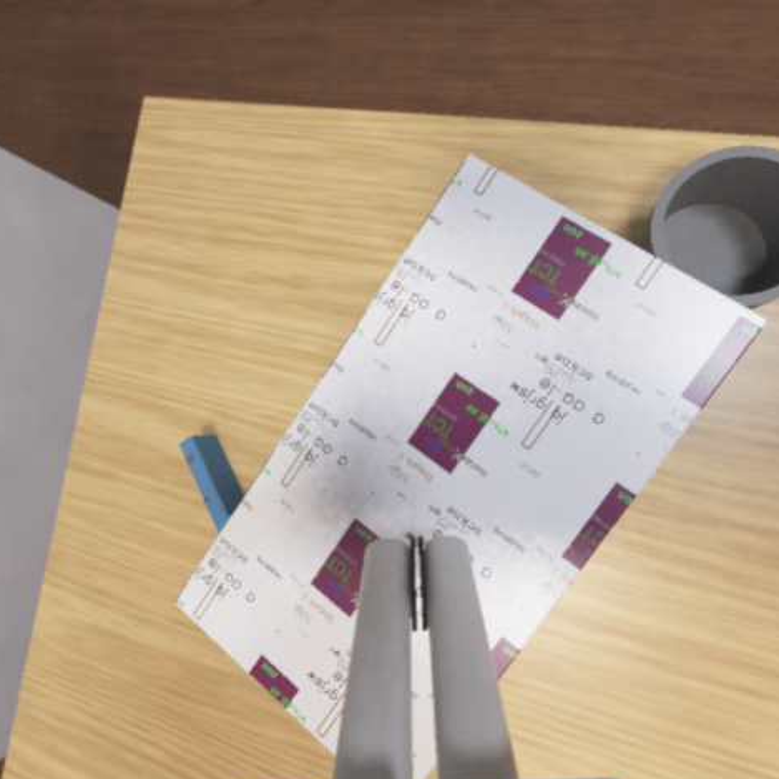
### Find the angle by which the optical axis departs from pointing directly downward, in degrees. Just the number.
17

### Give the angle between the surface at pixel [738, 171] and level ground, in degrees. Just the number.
88

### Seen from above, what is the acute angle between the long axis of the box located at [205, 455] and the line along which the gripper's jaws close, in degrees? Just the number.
63

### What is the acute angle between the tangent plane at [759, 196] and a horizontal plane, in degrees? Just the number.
87

